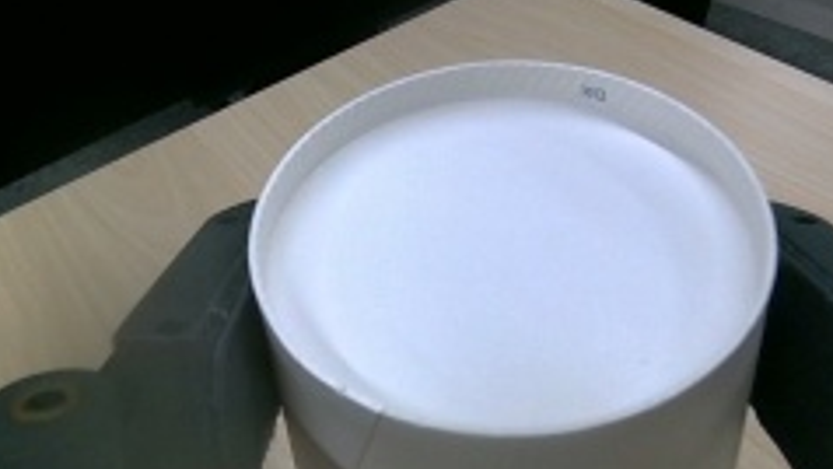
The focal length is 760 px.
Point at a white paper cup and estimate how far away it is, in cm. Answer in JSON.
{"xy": [512, 232], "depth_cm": 8.4}
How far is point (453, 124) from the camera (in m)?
0.096
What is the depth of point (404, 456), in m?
0.070
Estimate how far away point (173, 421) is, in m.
0.071
